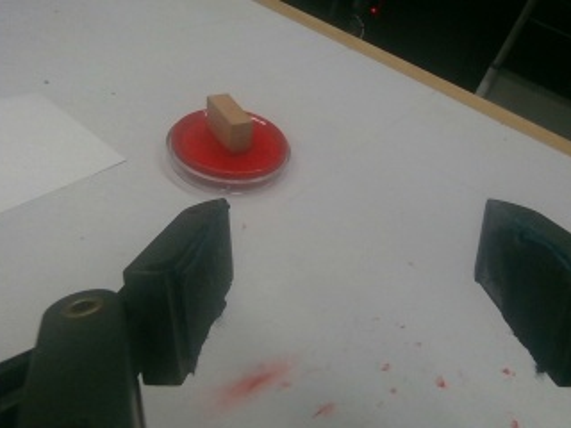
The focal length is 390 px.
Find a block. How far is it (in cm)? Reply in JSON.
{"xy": [231, 123], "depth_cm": 23.1}
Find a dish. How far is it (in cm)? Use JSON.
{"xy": [223, 154], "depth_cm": 24.5}
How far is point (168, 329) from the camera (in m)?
0.07
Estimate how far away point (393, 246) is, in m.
0.24
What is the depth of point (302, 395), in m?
0.16
